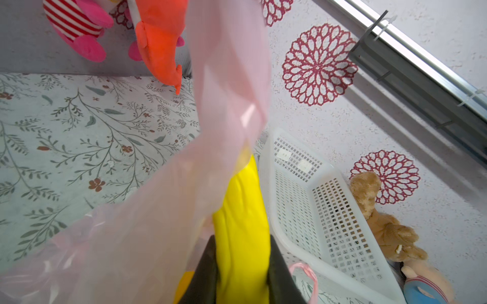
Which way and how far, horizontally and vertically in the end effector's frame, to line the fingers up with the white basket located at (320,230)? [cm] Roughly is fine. right by 20, then down by 28
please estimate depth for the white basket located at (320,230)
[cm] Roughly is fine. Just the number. 44
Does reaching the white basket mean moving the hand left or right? right
